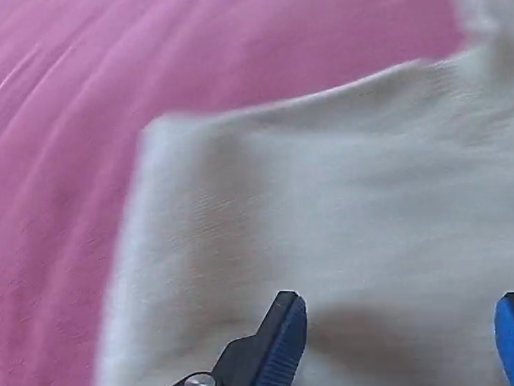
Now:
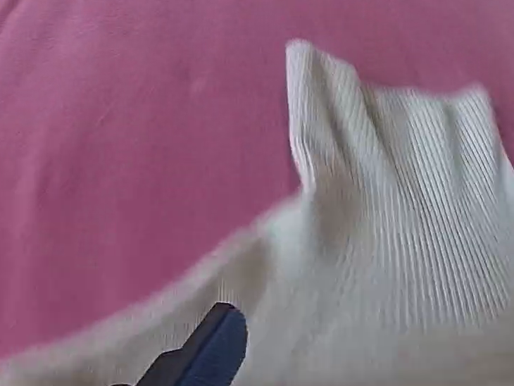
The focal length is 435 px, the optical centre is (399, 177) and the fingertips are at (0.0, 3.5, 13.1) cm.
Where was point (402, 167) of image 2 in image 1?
out of view
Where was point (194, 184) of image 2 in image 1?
[383, 43]
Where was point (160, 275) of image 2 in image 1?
[348, 79]
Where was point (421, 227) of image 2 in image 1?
out of view
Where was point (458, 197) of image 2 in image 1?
out of view
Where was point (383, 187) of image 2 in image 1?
out of view
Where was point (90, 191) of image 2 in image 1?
[293, 49]
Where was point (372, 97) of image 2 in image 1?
out of view
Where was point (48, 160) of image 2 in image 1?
[258, 38]
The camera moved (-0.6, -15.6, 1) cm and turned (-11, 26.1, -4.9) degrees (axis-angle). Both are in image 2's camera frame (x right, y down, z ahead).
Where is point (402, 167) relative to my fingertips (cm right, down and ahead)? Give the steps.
In image 1: out of view, so can't triangulate
Depth by eye ≈ 30.8 cm
Right of the camera = (x − centre x) × depth / focal length = (402 − 399) × 30.8 / 435 = 0.2 cm
Down from the camera = (y − centre y) × depth / focal length = (167 − 177) × 30.8 / 435 = -0.7 cm
Offset = (right, down, depth) − fingertips = (0.2, -0.7, 30.8) − (0.0, 3.5, 13.1) = (0.2, -4.2, 17.7) cm
Between the fingers? no
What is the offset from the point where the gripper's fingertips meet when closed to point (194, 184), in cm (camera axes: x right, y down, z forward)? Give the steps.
In image 1: (383, 43)
Lens distortion: significant, but it mostly cancels in the depth
Corrected for the turn = (383, 43) rotated by (11, -26.1, 4.9) degrees = (173, -94)
Disparity in y = -94 − 184 = -278 px
Pixels from centre = -94 − 177 = -271 px
Depth = (focal length × move down − pixels from centre × move ahead) / disparity = (435 × (-15.6) − (-271) × 1) / (-278) = (-6786 − (-271)) / (-278) = -6515 / (-278) = 23.4 cm
Right of the camera ≈ -11.9 cm
Down from the camera ≈ 0.4 cm
Offset = (right, down, depth) − fingertips = (-11.9, 0.4, 23.4) − (0.0, 3.5, 13.1) = (-11.9, -3.1, 10.3) cm
Between the fingers? no
